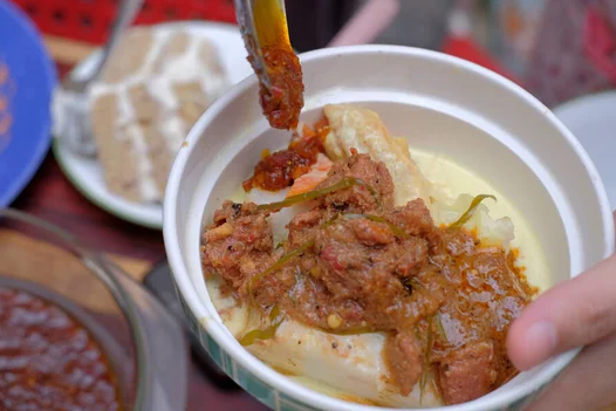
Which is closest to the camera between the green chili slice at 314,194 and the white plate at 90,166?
Closer: the green chili slice

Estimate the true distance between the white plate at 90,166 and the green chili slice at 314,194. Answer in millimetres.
Close to 263mm.

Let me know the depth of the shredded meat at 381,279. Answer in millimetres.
The depth is 310mm.

